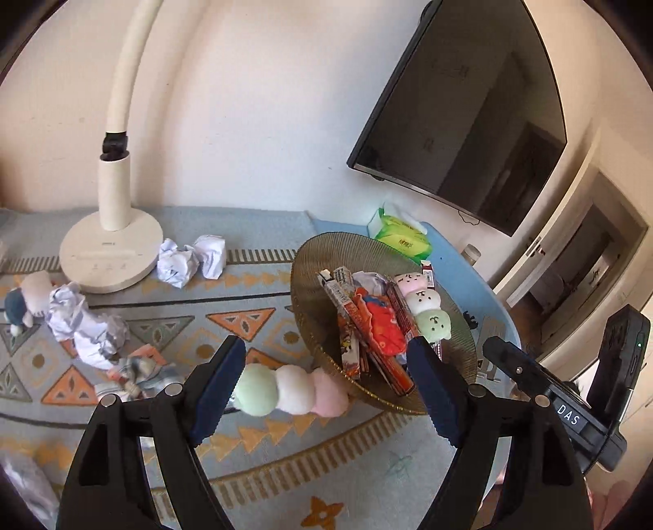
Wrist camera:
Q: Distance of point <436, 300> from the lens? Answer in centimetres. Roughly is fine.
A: 30 centimetres
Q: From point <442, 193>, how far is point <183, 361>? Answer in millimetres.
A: 513 millimetres
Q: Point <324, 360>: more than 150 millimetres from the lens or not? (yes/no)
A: yes
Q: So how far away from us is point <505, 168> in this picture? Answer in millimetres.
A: 484 millimetres
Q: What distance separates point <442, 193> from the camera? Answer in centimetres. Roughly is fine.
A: 45 centimetres
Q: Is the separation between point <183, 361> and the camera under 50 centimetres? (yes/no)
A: yes
